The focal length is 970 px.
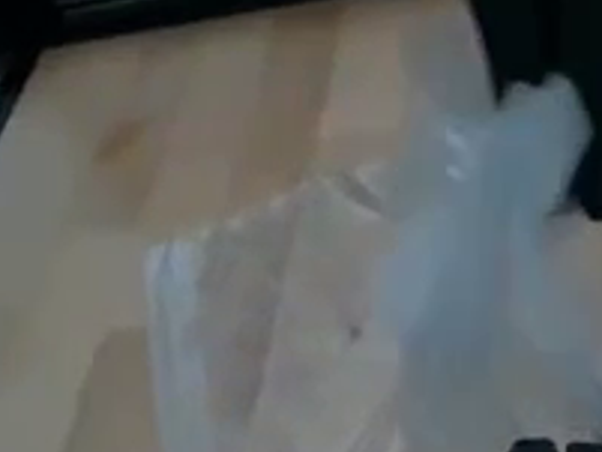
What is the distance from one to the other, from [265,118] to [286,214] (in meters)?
0.07

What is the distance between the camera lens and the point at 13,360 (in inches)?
18.29

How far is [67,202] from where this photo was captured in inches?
20.86

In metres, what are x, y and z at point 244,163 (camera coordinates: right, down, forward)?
(-0.026, -0.030, 0.501)

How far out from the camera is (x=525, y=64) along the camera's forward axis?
115 millimetres

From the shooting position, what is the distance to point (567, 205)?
0.12m

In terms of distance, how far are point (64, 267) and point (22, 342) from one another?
44mm

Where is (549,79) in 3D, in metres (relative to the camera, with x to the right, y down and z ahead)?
(0.030, -0.017, 0.115)

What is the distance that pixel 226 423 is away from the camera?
394 millimetres

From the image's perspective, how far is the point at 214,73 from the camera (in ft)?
1.85

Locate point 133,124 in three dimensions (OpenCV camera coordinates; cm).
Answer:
(-8.8, -5.4, 55.7)

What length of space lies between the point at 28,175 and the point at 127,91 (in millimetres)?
73

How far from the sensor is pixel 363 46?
0.53 metres

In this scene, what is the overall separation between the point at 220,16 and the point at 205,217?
0.540ft

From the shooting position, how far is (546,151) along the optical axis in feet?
0.37

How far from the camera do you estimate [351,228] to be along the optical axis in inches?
17.45
